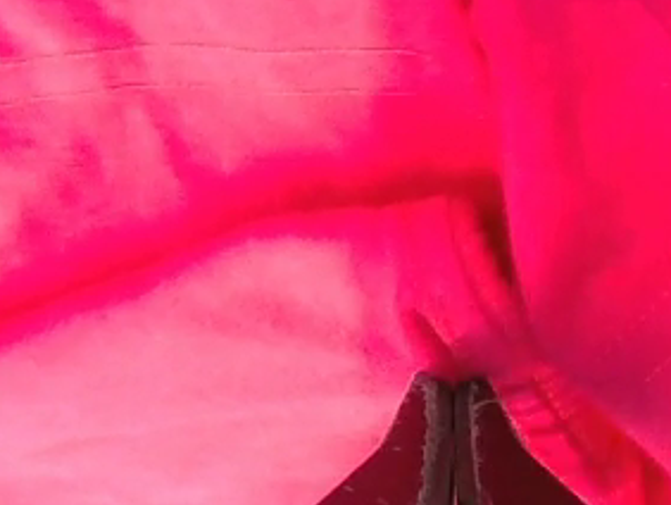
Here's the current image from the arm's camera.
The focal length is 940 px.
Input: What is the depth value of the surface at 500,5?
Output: ~12.1 cm
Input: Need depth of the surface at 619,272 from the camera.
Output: ~11.6 cm
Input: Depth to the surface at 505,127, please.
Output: ~12.1 cm
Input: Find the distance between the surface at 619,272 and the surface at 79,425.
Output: ~11.1 cm
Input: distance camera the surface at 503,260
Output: ~13.0 cm
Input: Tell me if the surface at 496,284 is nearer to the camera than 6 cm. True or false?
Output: false
